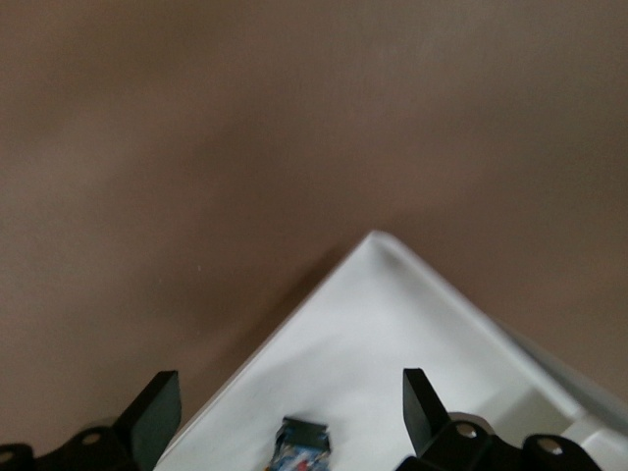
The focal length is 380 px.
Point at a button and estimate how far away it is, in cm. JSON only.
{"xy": [301, 447], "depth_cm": 26.7}
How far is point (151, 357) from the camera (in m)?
0.33
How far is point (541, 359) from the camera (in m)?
0.35
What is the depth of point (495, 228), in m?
0.33
